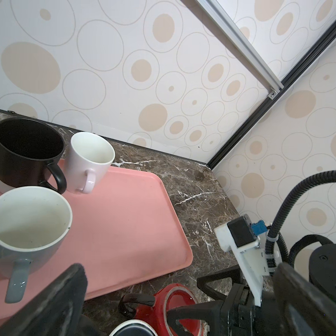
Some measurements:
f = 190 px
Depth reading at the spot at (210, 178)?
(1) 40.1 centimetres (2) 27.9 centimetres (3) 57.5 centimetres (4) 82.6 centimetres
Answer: (4) 82.6 centimetres
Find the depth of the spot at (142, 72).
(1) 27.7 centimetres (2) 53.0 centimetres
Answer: (2) 53.0 centimetres
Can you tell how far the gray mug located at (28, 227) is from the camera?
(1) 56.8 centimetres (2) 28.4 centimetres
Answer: (2) 28.4 centimetres
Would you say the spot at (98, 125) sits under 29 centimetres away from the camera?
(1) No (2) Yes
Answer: (1) No
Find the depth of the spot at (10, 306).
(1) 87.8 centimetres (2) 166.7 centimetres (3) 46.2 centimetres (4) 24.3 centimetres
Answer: (4) 24.3 centimetres
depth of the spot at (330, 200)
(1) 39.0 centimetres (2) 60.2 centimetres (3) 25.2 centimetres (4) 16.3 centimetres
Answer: (2) 60.2 centimetres
